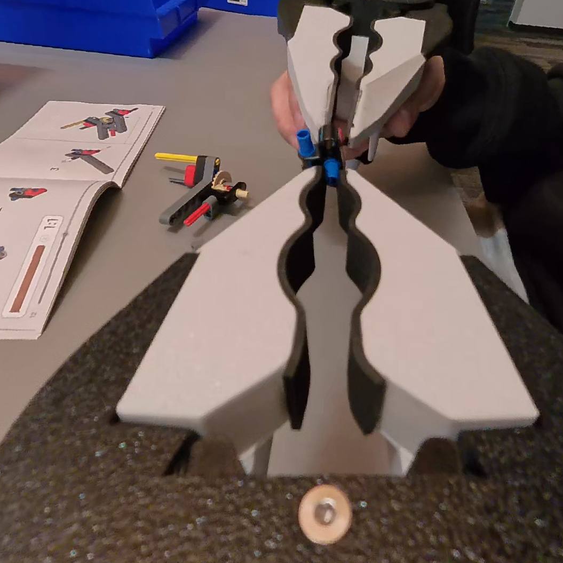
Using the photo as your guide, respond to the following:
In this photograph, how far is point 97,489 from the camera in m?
0.06

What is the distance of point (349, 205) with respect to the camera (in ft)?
0.38

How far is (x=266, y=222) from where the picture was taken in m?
0.11

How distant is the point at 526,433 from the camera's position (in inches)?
2.48

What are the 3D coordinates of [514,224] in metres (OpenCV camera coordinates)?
(0.200, -0.051, 0.340)

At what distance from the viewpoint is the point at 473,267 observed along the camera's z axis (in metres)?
0.09

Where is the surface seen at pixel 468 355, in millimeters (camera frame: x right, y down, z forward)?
(33, 12, 73)

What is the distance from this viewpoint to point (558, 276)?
0.941 feet

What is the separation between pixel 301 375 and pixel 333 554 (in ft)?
0.10

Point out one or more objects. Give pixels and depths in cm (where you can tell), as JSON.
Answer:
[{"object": "small blue peg", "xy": [330, 167]}, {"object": "grey worktop", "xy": [204, 62], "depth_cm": 50.0}]

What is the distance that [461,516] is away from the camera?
53mm

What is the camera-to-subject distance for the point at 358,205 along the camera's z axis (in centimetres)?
11.1
